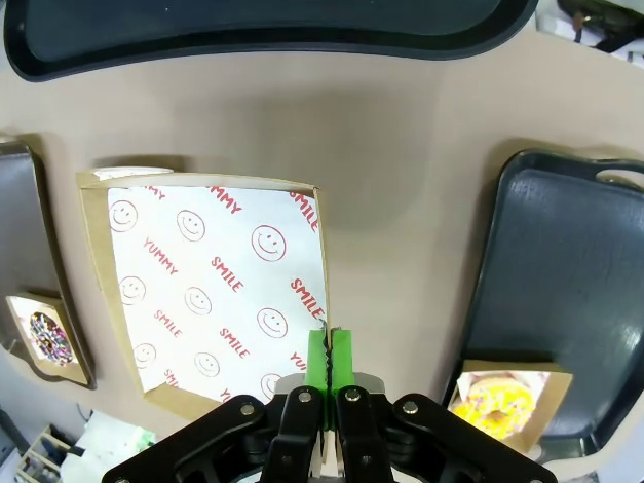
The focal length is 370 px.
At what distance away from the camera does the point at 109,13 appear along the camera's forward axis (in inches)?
10.96

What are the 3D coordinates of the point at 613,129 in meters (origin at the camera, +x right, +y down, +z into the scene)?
(0.264, -0.103, 0.253)

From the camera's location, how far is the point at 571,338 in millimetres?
333

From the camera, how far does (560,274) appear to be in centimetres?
30.9

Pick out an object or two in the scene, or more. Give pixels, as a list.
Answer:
- empty paper-lined box (214, 289)

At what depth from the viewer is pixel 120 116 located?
1.064 ft

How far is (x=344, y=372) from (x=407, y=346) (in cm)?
27.7

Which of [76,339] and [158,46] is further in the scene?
[76,339]

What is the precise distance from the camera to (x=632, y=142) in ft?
0.825

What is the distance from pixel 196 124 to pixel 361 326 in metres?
0.254

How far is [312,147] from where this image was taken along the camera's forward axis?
1.017ft

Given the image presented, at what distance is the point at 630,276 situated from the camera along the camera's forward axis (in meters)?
0.295

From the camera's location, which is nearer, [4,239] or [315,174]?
[315,174]

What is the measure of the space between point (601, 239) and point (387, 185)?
21.9cm

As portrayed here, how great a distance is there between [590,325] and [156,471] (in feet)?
1.369

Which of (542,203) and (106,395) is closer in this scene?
(542,203)

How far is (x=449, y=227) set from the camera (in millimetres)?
318

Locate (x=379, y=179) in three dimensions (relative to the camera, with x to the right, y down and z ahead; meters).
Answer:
(0.049, -0.053, 0.312)
